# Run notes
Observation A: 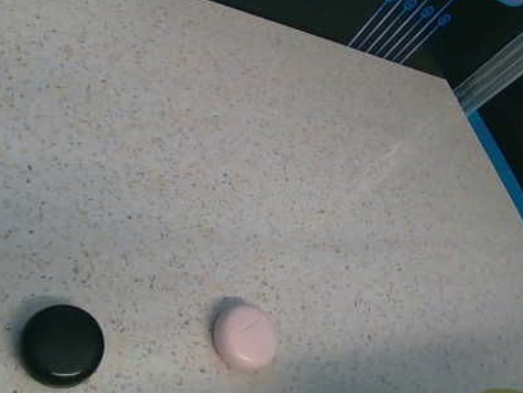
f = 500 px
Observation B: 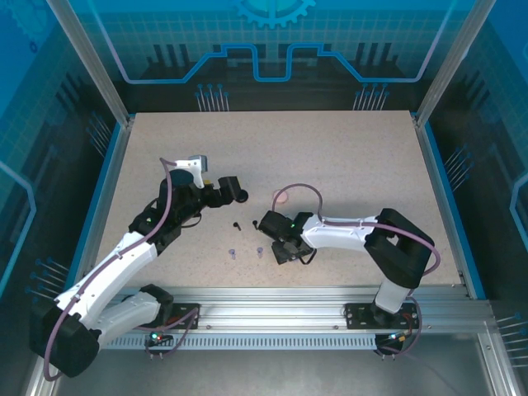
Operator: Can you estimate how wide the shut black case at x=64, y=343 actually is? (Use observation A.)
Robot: Close to 4.8 centimetres.
